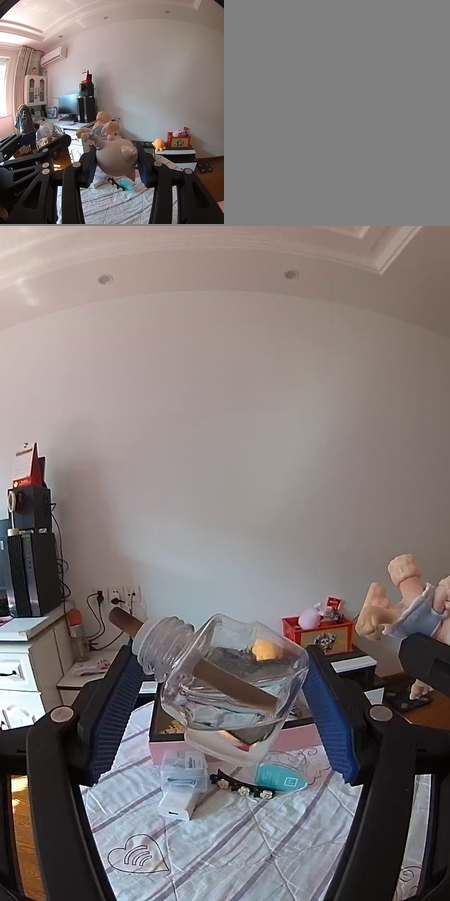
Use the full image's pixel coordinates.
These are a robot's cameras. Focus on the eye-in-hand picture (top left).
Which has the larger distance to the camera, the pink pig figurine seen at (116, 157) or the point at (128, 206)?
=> The point at (128, 206).
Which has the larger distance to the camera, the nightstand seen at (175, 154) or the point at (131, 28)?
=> The point at (131, 28).
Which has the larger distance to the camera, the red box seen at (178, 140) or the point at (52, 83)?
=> The point at (52, 83).
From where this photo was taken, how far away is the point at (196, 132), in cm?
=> About 125.3 cm.
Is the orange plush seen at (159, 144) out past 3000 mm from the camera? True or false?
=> False.
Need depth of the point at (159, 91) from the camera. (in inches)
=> About 56.0 in.
